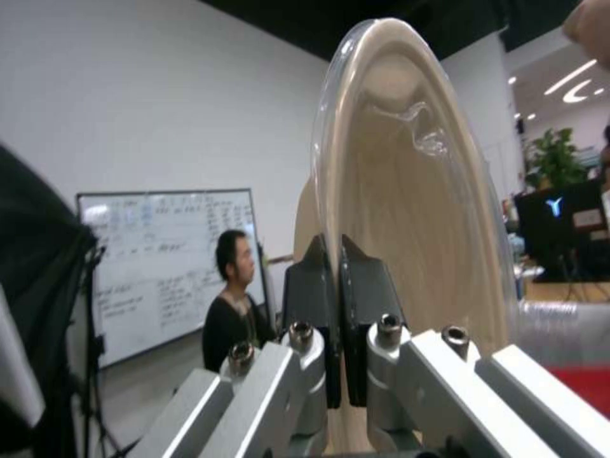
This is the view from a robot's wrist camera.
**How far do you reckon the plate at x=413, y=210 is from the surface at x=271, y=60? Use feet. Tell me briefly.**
Best guess: 12.7 ft.

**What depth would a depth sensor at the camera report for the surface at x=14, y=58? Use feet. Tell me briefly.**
Close to 6.3 ft.

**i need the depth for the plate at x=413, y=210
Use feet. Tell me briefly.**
Close to 0.6 ft.

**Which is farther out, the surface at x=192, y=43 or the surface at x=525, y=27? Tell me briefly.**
The surface at x=525, y=27 is more distant.

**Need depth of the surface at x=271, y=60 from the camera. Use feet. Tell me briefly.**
12.2 ft from the camera.

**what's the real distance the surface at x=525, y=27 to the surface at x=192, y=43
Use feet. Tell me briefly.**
The distance is about 16.8 ft.

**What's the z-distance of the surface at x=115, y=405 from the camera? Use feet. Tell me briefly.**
Close to 7.2 ft.

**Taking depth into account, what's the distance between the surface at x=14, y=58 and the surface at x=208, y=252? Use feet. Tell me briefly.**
That's roughly 5.2 ft.

